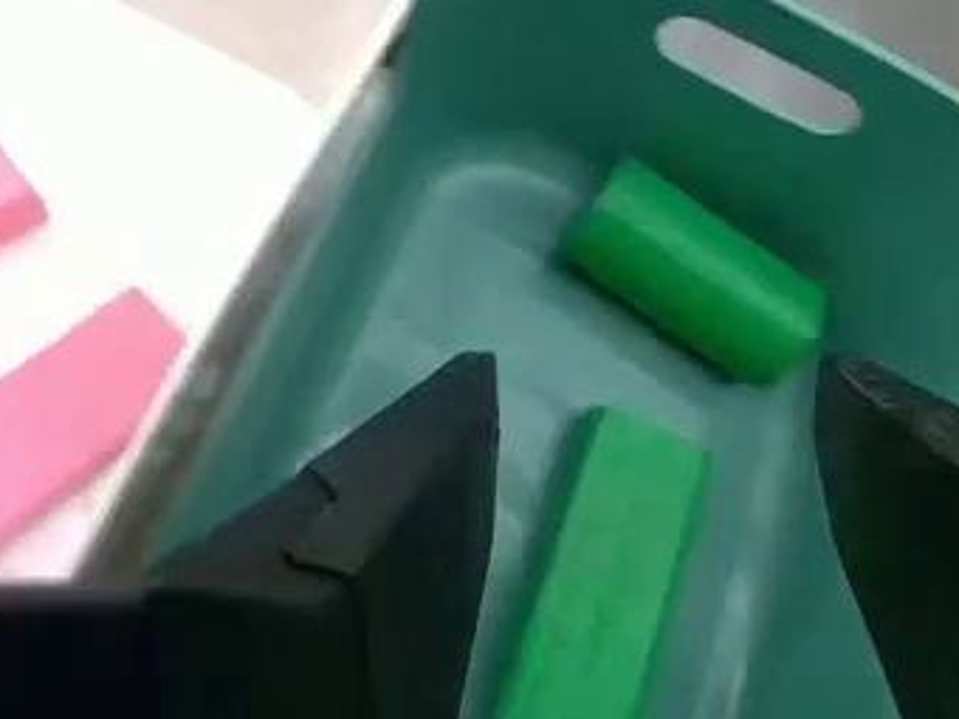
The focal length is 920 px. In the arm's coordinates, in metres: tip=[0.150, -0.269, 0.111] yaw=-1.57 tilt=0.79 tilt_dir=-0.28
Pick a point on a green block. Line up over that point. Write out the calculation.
Green block: at (602, 616)
Going straight down, the gripper lands at: (477, 503)
Error right in the image ≈ 0.026 m
Error up in the image ≈ -0.024 m
Image right, in the arm's axes = (cos(yaw), sin(yaw)) = (cos(-1.57), sin(-1.57)) = (0.001, -1.000)
Image up, in the arm's axes = (-sin(yaw), cos(yaw)) = (1.000, 0.001)
Move = error right · image right + error up · image up = 0.026 · (0.001, -1.000) + (-0.024) · (1.000, 0.001) = (-0.024, -0.026) m
New position = tip + move = (0.150, -0.269) + (-0.024, -0.026) = (0.126, -0.295) m
Distance to move = √((-0.024)² + (-0.026)²) = 0.035 m
Lined up to begin with (within 0.02 m)? 0.035 ≥ 0.02, so no
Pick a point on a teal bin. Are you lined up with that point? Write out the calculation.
Teal bin: at (909, 210)
Going straight down, the gripper lands at: (477, 503)
Error right in the image ≈ 0.087 m
Error up in the image ≈ 0.062 m
Image right, in the arm's axes = (cos(yaw), sin(yaw)) = (cos(-1.57), sin(-1.57)) = (0.001, -1.000)
Image up, in the arm's axes = (-sin(yaw), cos(yaw)) = (1.000, 0.001)
Move = error right · image right + error up · image up = 0.087 · (0.001, -1.000) + 0.062 · (1.000, 0.001) = (0.062, -0.087) m
New position = tip + move = (0.150, -0.269) + (0.062, -0.087) = (0.212, -0.356) m
Distance to move = √(0.062² + (-0.087)²) = 0.107 m
Lined up (within 0.02 m)? 0.107 ≥ 0.02, so no
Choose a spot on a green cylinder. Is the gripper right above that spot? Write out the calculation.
Green cylinder: at (726, 297)
Going straight down, the gripper lands at: (477, 503)
Error right in the image ≈ 0.053 m
Error up in the image ≈ 0.047 m
Image right, in the arm's axes = (cos(yaw), sin(yaw)) = (cos(-1.57), sin(-1.57)) = (0.001, -1.000)
Image up, in the arm's axes = (-sin(yaw), cos(yaw)) = (1.000, 0.001)
Move = error right · image right + error up · image up = 0.053 · (0.001, -1.000) + 0.047 · (1.000, 0.001) = (0.047, -0.053) m
New position = tip + move = (0.150, -0.269) + (0.047, -0.053) = (0.197, -0.322) m
Distance to move = √(0.047² + (-0.053)²) = 0.071 m
Lined up (within 0.02 m)? 0.071 ≥ 0.02, so no
